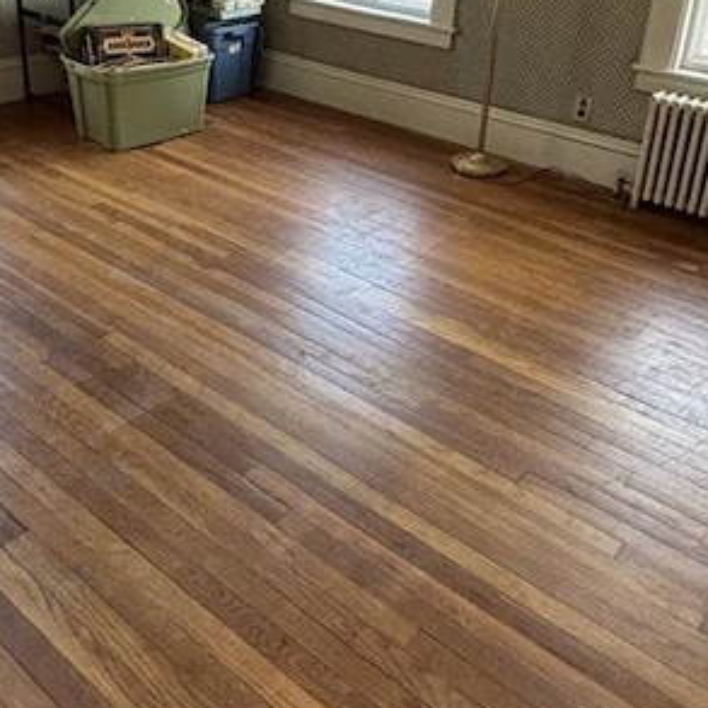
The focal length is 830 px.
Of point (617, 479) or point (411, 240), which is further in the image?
point (411, 240)

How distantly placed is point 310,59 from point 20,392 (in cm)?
300

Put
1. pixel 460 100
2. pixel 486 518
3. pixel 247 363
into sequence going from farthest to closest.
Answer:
pixel 460 100, pixel 247 363, pixel 486 518

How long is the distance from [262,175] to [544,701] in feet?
8.53

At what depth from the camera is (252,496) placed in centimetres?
200

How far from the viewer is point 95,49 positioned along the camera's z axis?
3.60 m

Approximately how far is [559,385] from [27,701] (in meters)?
1.54

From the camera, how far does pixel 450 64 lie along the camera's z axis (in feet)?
13.3

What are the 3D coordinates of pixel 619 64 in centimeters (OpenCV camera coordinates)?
(118, -129, 352)

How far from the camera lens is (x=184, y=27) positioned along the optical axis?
4.22 metres

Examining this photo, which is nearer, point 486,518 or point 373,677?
point 373,677

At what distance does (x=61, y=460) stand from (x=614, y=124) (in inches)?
109

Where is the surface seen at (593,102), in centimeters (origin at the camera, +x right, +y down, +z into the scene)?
(109, -116, 366)

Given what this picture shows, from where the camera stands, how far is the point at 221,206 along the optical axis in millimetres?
3345

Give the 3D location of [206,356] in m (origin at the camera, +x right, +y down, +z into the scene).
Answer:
(-0.43, -0.01, 2.45)

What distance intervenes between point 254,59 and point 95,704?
384 cm

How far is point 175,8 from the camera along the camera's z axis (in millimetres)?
3842

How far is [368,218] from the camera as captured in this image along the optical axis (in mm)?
3353

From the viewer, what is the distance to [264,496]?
200cm

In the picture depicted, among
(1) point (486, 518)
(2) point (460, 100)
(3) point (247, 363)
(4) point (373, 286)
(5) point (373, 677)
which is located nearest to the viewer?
(5) point (373, 677)

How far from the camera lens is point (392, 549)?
189 centimetres

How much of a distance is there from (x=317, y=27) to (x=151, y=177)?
5.09 feet
